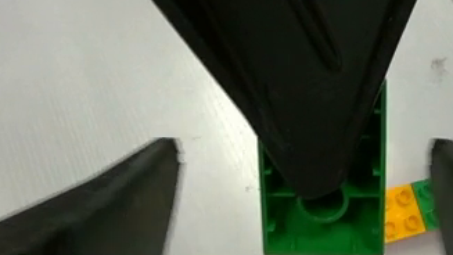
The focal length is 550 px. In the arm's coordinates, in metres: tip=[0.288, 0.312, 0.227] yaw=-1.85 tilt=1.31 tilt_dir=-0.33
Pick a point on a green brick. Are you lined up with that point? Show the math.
Green brick: pixel (341, 222)
Spot straight below the gripper: (301, 150)
Gap right in the picture ≈ 0.013 m
Gap up in the picture ≈ -0.017 m
Picture right, in the arm's axes = (cos(yaw), sin(yaw)) = (cos(-1.85), sin(-1.85)) = (-0.276, -0.961)
Picture up, in the arm's axes = (-sin(yaw), cos(yaw)) = (0.961, -0.276)
Move = gap right × picture right + gap up × picture up = 0.013 × (-0.276, -0.961) + (-0.017) × (0.961, -0.276) = (-0.020, -0.008) m
Target = tip + move = (0.288, 0.312) + (-0.020, -0.008) = (0.268, 0.304) m
Length of the move = √((-0.020)² + (-0.008)²) = 0.022 m
Lined up (within 0.02 m)? 0.022 ≥ 0.02, so no
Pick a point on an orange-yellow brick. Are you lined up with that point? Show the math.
Orange-yellow brick: pixel (403, 211)
Spot straight below the gripper: (301, 150)
Gap right in the picture ≈ 0.094 m
Gap up in the picture ≈ 0.025 m (measured parallel to the ground, though from here the point appears below the landing spot)
Picture right, in the arm's axes = (cos(yaw), sin(yaw)) = (cos(-1.85), sin(-1.85)) = (-0.276, -0.961)
Picture up, in the arm's axes = (-sin(yaw), cos(yaw)) = (0.961, -0.276)
Move = gap right × picture right + gap up × picture up = 0.094 × (-0.276, -0.961) + 0.025 × (0.961, -0.276) = (-0.002, -0.097) m
Target = tip + move = (0.288, 0.312) + (-0.002, -0.097) = (0.286, 0.215) m
Length of the move = √((-0.002)² + (-0.097)²) = 0.097 m
Lined up (within 0.02 m)? 0.097 ≥ 0.02, so no
